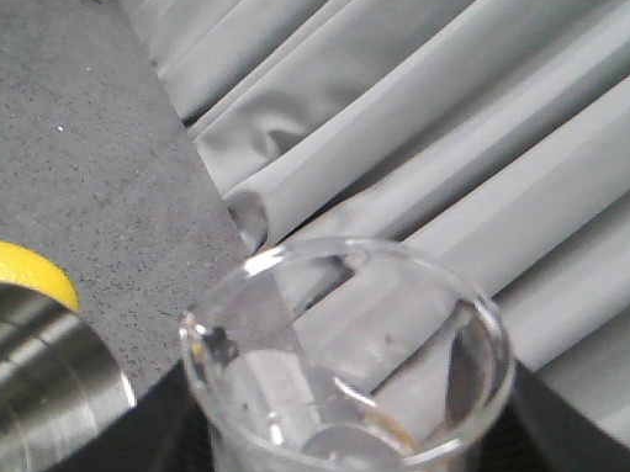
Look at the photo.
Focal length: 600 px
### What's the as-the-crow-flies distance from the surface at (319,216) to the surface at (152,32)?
roughly 380 mm

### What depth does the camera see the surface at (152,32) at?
roughly 856 mm

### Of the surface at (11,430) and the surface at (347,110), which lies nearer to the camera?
the surface at (11,430)

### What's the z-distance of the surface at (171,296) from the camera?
roughly 553 mm

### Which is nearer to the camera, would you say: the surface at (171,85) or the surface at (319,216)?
the surface at (319,216)

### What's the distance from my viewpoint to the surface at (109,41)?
roughly 784 mm

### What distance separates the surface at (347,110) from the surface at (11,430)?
roughly 575 mm

